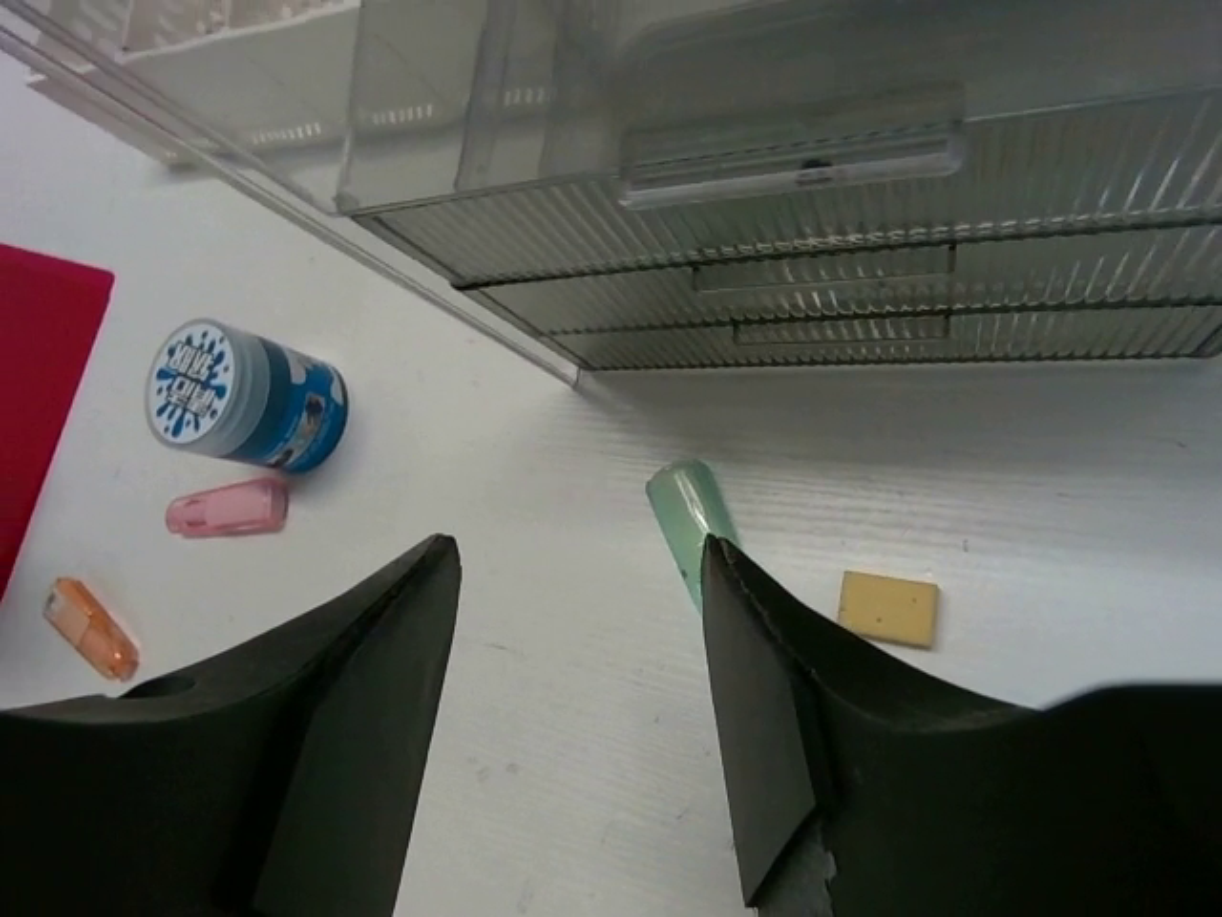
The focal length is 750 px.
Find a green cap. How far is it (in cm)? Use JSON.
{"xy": [688, 516], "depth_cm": 30.3}
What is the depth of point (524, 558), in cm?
34.2
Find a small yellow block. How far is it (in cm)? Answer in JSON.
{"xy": [888, 606], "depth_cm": 26.7}
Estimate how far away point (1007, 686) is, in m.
0.26
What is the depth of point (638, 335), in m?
0.28
